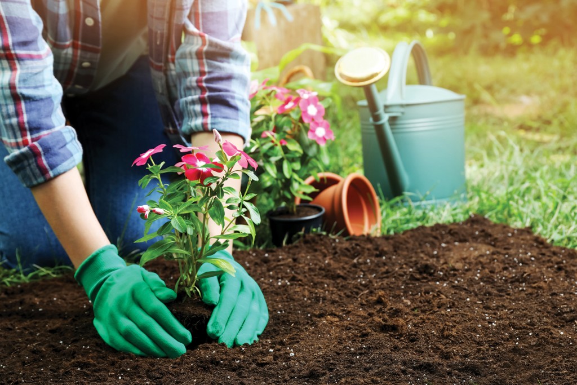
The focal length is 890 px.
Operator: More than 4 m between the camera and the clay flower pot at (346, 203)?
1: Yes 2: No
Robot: 2
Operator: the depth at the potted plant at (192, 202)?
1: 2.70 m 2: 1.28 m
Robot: 2
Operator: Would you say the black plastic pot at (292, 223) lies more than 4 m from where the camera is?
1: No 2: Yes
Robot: 1
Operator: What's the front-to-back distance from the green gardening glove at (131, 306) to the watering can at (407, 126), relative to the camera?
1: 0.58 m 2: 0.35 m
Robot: 1
